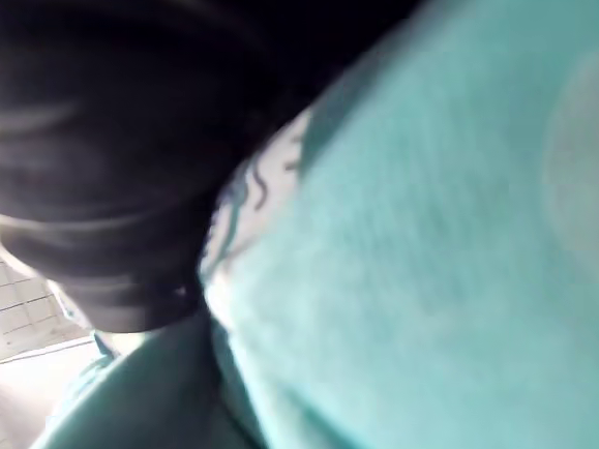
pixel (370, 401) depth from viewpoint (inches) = 2
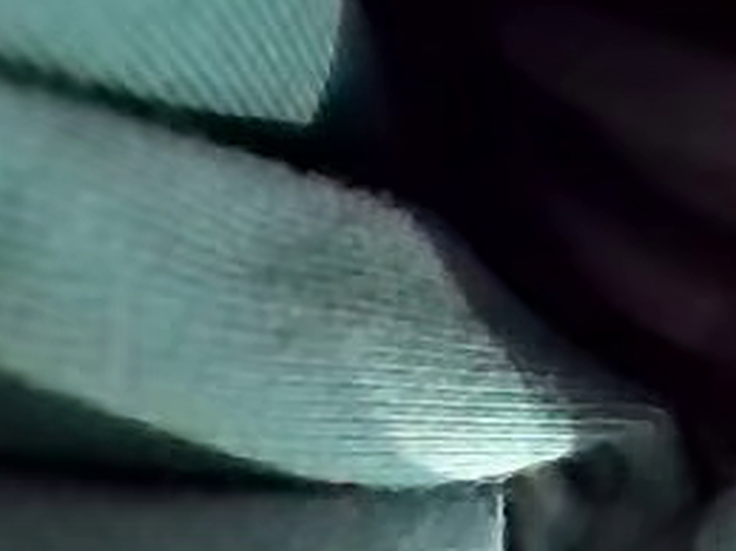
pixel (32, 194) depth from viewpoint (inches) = 2
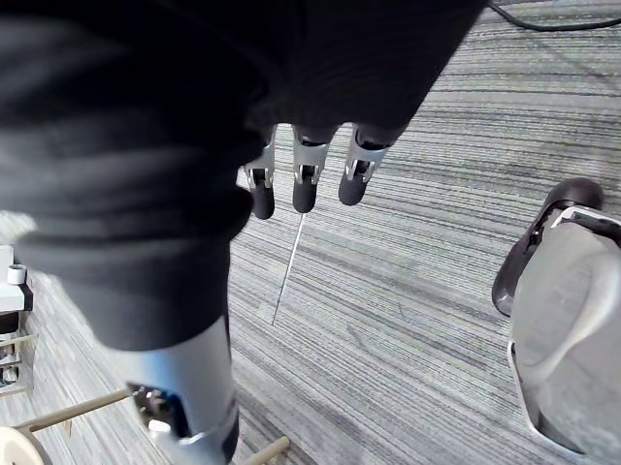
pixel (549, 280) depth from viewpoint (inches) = 8
